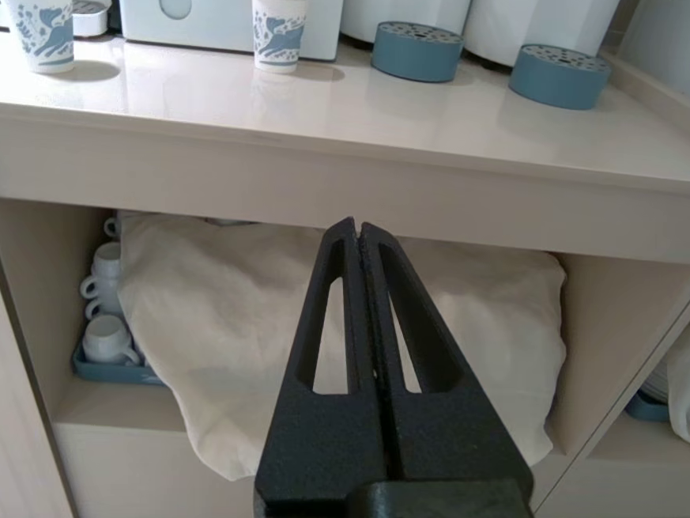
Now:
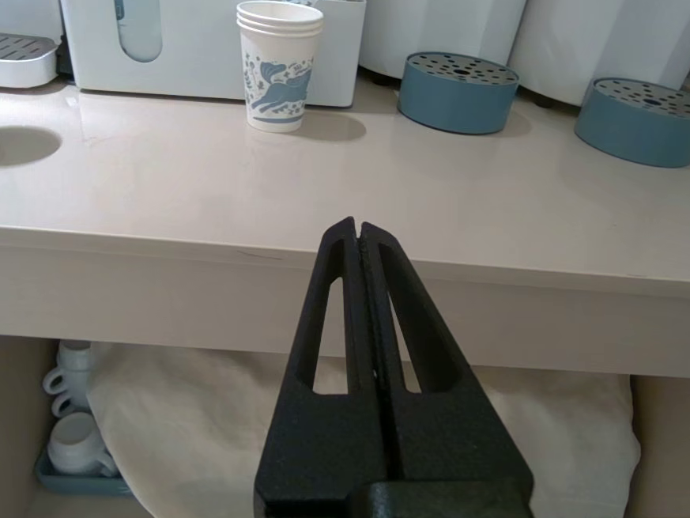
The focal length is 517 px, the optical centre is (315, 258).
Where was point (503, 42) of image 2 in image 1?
[456, 17]
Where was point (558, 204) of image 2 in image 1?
[481, 124]
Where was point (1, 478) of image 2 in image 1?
[50, 355]
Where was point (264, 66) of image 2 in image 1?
[269, 20]
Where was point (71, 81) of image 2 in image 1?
[119, 34]
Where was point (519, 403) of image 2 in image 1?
[466, 305]
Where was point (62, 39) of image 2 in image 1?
[112, 1]
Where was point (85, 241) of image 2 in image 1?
[147, 125]
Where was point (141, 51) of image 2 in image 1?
[175, 10]
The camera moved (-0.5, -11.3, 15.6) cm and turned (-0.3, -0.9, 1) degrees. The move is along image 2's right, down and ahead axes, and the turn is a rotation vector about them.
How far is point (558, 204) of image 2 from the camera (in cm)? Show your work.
Match in image 1: (481, 124)
Lens distortion: small
Without the rotation = (481, 124) rotated by (0.3, 0.9, -1) degrees = (488, 117)
Parallax in y = 117 − 204 = -87 px
Pixels from centre = 117 − 258 = -141 px
Depth = (focal length × move down − pixels from centre × move ahead) / parallax = (517 × (-11.3) − (-141) × 15.6) / (-87) = (-5842.1 − (-2199.6)) / (-87) = -3642.5 / (-87) = 41.9 cm
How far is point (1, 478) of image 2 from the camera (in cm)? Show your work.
Match in image 1: (50, 355)
Lens distortion: small
Without the rotation = (50, 355) rotated by (0.3, 0.9, -1) degrees = (62, 356)
Parallax in y = 356 − 478 = -122 px
Pixels from centre = 356 − 258 = 98 px
Depth = (focal length × move down − pixels from centre × move ahead) / parallax = (517 × (-11.3) − 98 × 15.6) / (-122) = (-5842.1 − 1528.8) / (-122) = -7370.9 / (-122) = 60.4 cm
